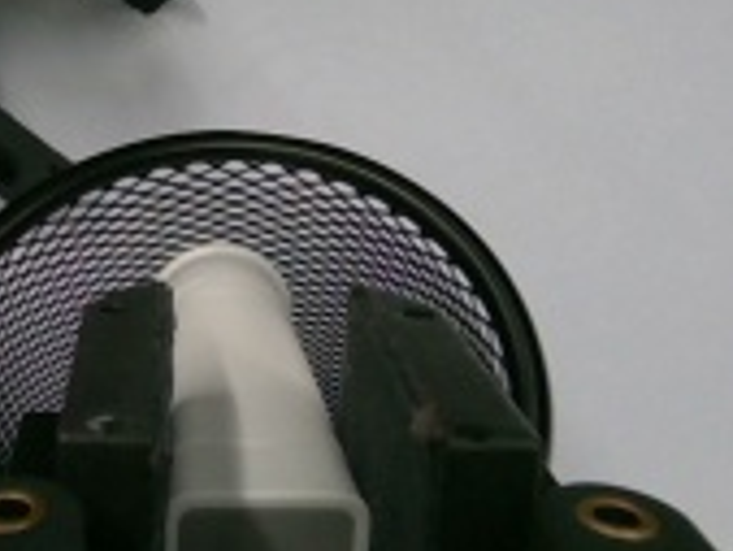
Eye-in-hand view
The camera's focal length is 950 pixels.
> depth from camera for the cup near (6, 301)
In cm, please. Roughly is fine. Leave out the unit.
15
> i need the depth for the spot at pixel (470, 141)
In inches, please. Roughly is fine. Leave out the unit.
11
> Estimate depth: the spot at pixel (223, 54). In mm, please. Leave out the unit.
307
